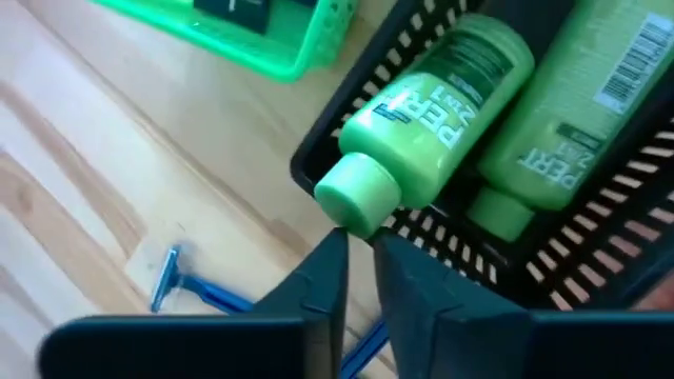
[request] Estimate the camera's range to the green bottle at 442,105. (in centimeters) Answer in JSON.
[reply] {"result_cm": 11.2}
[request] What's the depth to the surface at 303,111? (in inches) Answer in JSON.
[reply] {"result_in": 7.3}
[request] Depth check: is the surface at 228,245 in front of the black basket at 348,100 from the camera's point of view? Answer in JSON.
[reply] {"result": false}
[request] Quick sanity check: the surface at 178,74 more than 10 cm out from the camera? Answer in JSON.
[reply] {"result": true}
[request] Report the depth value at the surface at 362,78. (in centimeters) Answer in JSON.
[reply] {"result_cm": 12.0}
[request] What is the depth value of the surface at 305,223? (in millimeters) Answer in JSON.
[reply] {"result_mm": 194}
